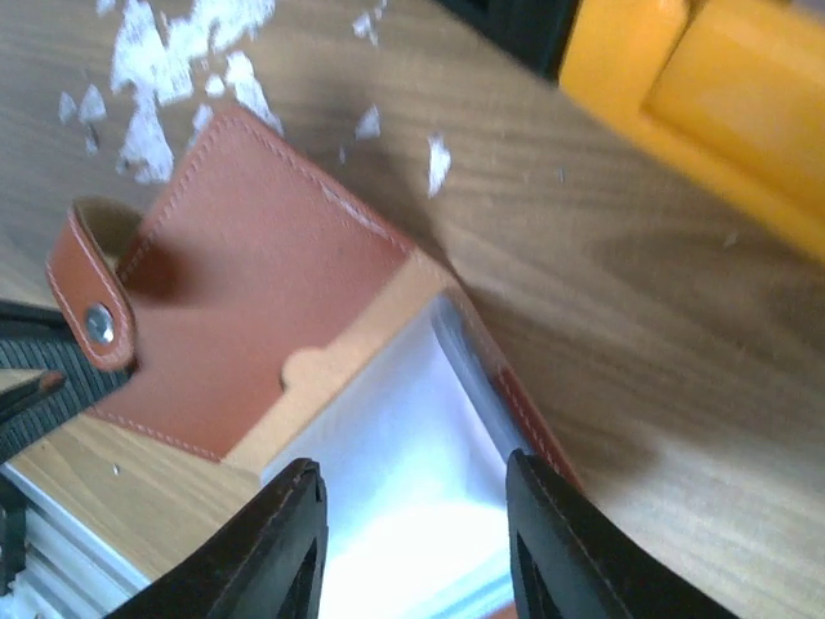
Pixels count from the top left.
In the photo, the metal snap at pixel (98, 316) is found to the left of the gripper.
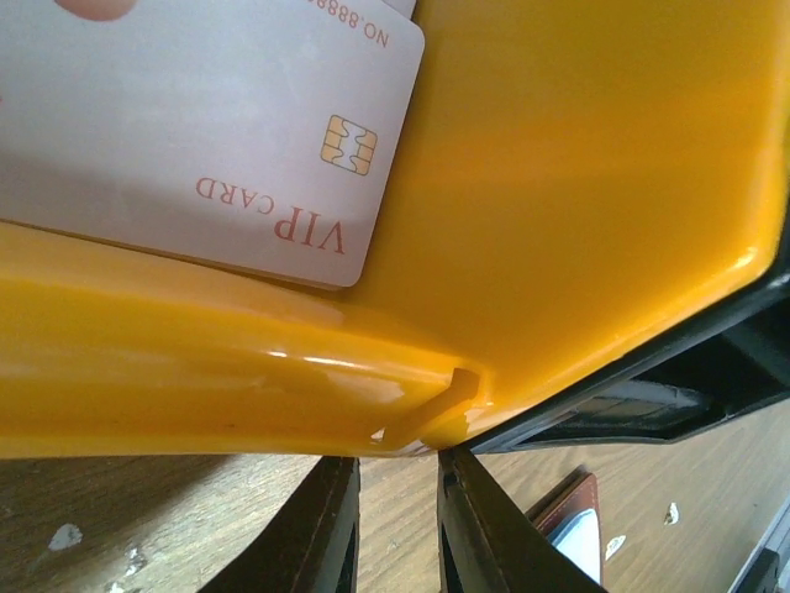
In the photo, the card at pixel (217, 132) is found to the left of the gripper.
